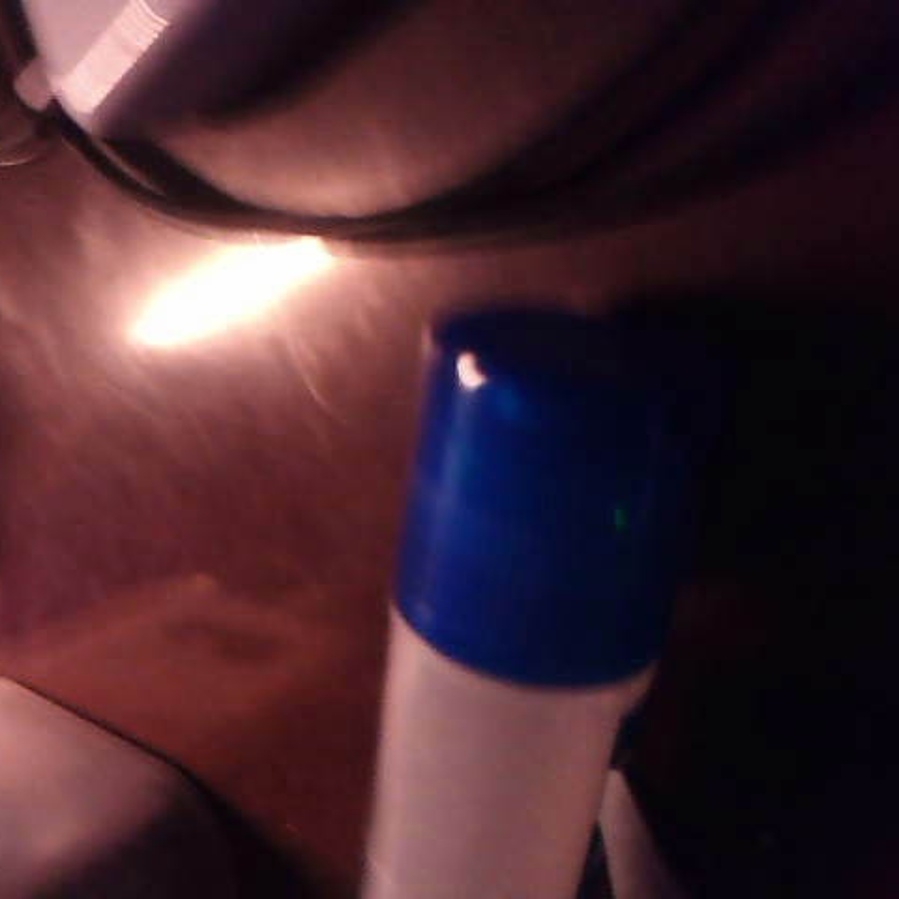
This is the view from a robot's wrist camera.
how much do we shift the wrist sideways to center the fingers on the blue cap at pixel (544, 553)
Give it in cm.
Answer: Right by 3.0 centimeters.
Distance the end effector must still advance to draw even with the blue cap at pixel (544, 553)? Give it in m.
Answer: About 0.016 meters.
